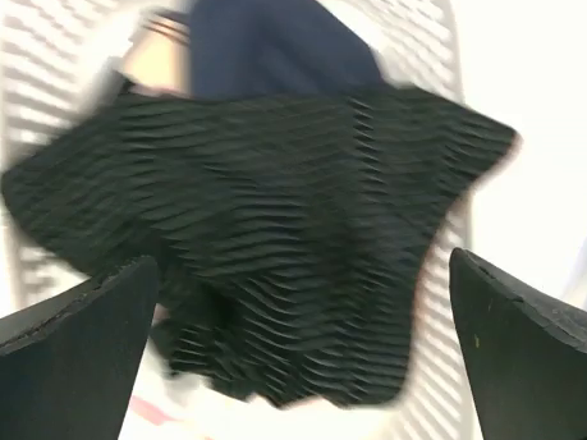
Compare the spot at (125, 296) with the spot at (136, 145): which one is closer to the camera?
The spot at (125, 296)
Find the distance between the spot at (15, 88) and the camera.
Approx. 23.8 cm
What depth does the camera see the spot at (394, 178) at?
Approx. 24.3 cm
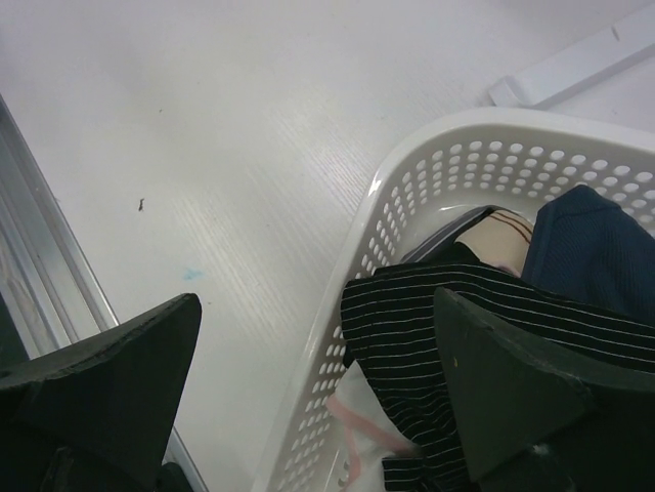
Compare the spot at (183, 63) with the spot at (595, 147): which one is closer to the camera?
The spot at (595, 147)
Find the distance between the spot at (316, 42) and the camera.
Approx. 36.3 cm
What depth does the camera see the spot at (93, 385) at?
Approx. 8.3 cm
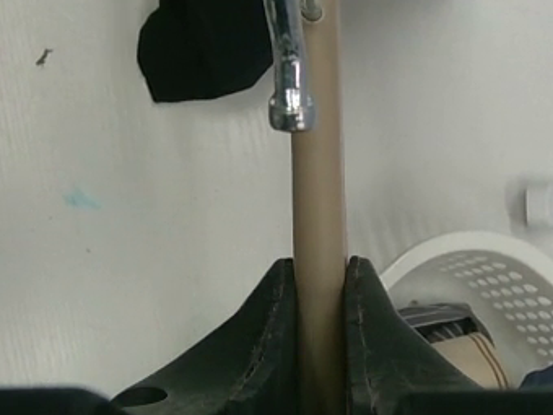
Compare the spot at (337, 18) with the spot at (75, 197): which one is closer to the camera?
The spot at (337, 18)
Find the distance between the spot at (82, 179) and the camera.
Approx. 38.8 cm
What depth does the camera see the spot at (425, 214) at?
Approx. 41.6 cm
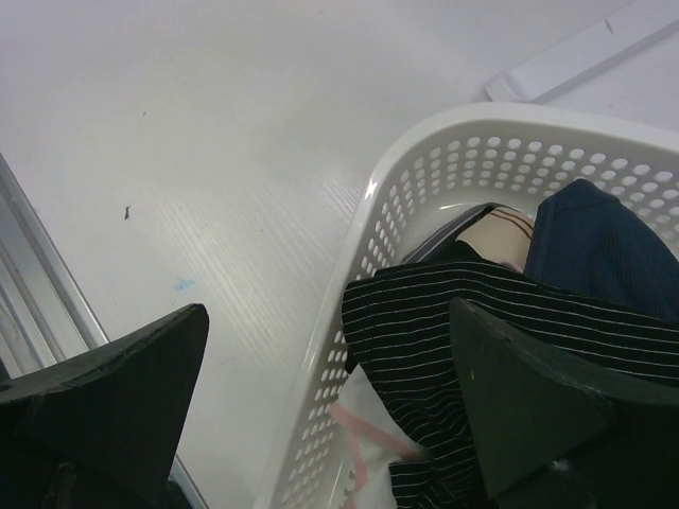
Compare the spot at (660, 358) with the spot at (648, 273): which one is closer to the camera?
The spot at (660, 358)
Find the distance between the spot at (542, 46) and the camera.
Approx. 32.6 cm
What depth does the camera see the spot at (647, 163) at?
Approx. 22.7 cm
